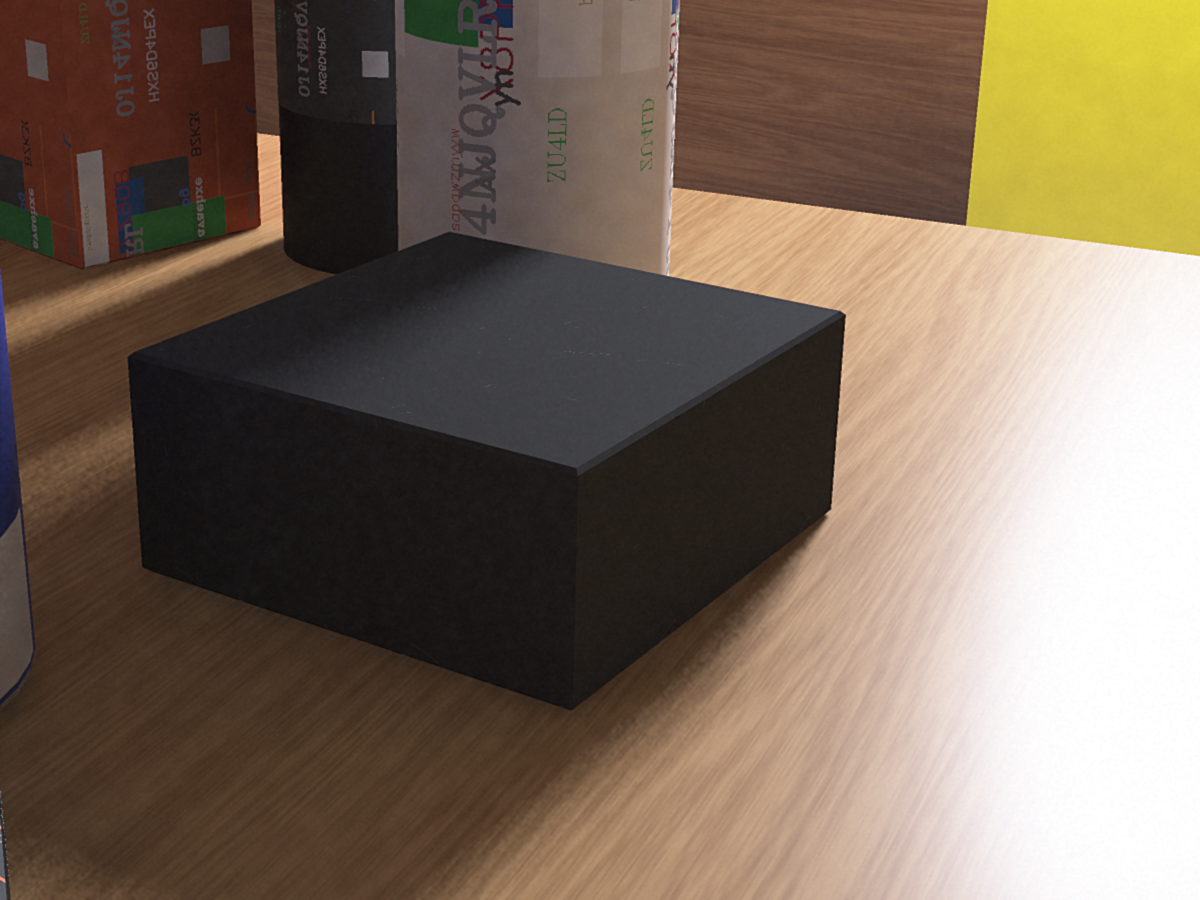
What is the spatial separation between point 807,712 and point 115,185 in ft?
0.907

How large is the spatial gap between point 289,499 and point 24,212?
23.0cm

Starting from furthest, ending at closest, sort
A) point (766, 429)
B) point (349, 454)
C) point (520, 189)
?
1. point (520, 189)
2. point (766, 429)
3. point (349, 454)

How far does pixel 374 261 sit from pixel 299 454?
75 mm

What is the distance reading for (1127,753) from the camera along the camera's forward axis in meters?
0.297

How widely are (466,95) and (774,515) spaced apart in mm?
125

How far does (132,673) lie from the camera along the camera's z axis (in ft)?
1.024

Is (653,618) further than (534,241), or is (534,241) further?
(534,241)

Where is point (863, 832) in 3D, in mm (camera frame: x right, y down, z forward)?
(37, 53, 275)

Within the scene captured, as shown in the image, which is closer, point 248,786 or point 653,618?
point 248,786

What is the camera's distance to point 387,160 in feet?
1.622

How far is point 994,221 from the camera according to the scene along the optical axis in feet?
7.345

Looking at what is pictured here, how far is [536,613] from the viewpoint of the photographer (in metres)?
0.301

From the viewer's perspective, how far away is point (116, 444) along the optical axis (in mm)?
399

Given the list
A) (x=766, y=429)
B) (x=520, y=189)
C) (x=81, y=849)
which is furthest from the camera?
(x=520, y=189)

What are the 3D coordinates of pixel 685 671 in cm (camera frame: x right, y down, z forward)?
(1.4, 3.5, 31.7)

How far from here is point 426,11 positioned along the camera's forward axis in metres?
0.421

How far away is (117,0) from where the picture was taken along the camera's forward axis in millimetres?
492

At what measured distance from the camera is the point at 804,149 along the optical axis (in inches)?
130.22

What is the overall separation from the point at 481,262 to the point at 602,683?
0.106 meters

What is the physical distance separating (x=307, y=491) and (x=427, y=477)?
0.083 feet

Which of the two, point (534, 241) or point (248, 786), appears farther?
point (534, 241)

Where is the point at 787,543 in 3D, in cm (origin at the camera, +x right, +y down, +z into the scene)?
(3.4, 1.7, 36.3)
